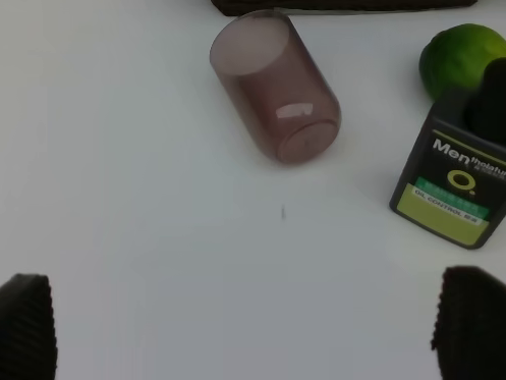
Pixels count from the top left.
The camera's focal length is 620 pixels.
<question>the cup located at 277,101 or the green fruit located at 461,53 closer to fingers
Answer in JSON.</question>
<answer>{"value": "cup"}</answer>
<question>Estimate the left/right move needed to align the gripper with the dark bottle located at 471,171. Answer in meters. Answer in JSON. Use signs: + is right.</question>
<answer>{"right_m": 0.133}</answer>
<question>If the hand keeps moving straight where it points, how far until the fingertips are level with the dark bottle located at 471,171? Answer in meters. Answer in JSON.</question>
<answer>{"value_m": 0.207}</answer>
